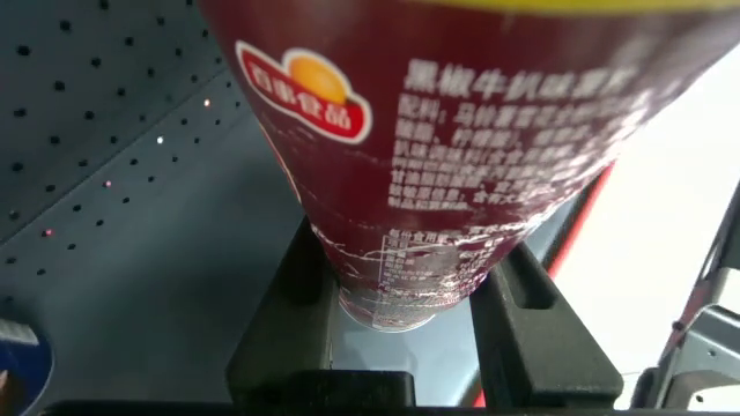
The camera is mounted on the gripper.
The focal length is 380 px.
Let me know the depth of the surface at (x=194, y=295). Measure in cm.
about 27.4cm

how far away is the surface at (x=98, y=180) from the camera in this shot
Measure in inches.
about 10.7in

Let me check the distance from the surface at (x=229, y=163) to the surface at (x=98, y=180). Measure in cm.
about 9.7cm

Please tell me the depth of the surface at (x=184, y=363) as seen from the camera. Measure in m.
about 0.251m

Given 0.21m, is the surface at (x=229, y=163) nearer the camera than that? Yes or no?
no

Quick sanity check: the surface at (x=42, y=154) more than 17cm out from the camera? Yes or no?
yes

